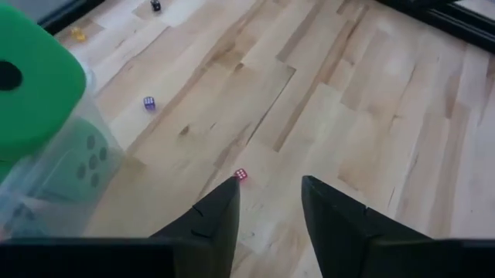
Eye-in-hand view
Q1. Does the tiny purple die at pixel (148,102) appear on the left or right relative to the tool tip? Format: JSON
A1. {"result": "left"}

Q2. Ignoring left-right and up-down, how far ahead of the fingers along the gripper's pointing direction is the tiny purple die at pixel (148,102), in centimeters? Format: JSON
A2. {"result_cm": 25.6}

